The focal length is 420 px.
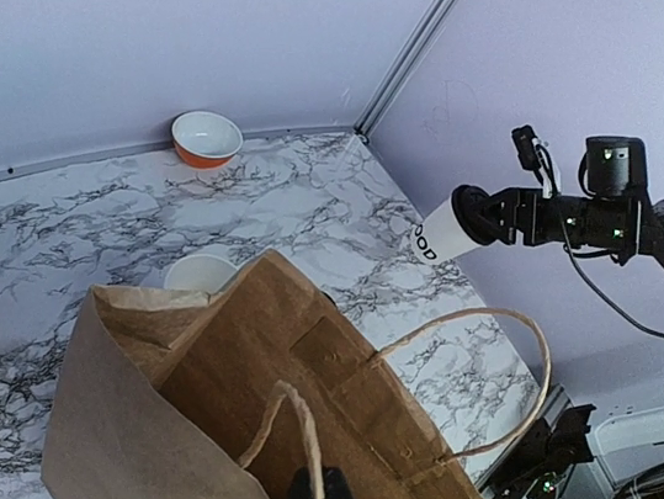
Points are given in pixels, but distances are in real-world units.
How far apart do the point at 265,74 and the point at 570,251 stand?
0.561 m

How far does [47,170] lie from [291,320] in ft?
1.721

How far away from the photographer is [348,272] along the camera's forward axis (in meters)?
0.662

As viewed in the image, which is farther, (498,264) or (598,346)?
(498,264)

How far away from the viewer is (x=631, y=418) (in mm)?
424

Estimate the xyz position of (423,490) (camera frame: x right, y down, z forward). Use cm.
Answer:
(5.9, 15.0, 22.7)

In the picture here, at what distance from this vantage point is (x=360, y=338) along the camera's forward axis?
0.236m

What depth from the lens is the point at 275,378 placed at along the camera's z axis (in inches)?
10.59

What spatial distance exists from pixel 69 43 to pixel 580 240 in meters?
0.677

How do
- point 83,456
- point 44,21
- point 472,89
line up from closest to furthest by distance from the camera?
point 83,456 < point 44,21 < point 472,89

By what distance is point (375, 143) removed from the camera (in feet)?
3.239

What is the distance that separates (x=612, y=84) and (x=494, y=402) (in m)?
0.572

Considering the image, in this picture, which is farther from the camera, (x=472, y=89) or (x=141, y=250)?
(x=472, y=89)

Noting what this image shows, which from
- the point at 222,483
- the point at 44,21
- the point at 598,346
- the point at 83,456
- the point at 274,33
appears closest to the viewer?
the point at 222,483

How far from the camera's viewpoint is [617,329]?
632 millimetres

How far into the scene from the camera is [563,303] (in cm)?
71.0

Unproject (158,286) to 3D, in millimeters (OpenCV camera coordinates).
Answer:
(-225, 47, 507)

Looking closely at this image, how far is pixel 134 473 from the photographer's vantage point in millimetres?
159

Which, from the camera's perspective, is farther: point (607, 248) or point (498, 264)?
point (498, 264)

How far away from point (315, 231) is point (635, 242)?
1.566 feet

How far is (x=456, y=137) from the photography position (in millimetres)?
817

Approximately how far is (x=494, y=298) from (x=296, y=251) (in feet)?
1.479

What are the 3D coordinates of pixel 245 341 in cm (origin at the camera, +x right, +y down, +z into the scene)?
(-5.7, 6.1, 26.7)
